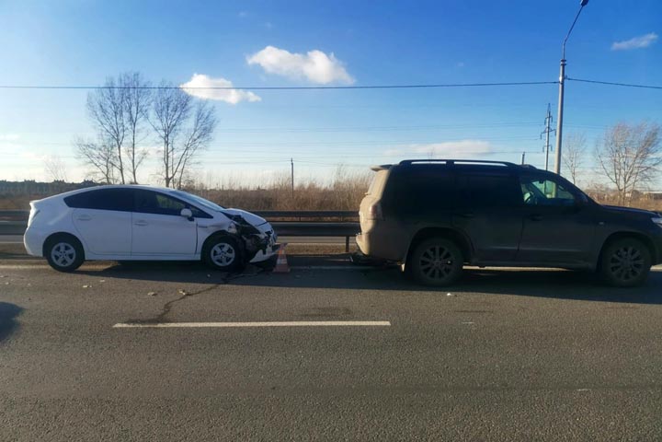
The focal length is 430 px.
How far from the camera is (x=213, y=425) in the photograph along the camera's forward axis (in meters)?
3.04

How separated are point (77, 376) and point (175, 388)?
0.96 m

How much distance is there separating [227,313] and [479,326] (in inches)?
124

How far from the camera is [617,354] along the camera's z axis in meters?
4.29

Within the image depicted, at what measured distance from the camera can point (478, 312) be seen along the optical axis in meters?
5.70

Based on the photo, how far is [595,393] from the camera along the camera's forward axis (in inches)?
137

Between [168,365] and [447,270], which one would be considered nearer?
[168,365]

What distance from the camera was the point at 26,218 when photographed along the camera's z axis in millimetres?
15367

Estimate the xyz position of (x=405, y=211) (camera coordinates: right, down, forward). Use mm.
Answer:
(1222, -157, 6992)

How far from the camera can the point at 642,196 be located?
38.9m

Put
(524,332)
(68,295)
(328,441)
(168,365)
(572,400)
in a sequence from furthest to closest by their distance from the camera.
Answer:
(68,295), (524,332), (168,365), (572,400), (328,441)

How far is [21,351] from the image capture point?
14.2 ft

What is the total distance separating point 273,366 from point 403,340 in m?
1.48

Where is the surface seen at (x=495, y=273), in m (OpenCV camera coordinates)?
(3.09, 1.00, 8.08)

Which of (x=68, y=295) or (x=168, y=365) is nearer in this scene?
(x=168, y=365)

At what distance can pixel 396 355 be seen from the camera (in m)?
4.24

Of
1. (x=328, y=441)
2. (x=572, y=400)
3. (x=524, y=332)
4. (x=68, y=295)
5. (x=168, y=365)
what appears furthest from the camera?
(x=68, y=295)

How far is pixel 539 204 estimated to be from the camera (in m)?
6.96

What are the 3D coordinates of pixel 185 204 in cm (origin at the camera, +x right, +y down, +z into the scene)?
(-271, -30, 797)

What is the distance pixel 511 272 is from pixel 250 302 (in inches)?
201

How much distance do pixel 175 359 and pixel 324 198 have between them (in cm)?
2572

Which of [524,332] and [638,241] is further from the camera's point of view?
[638,241]

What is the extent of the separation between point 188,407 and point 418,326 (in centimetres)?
283
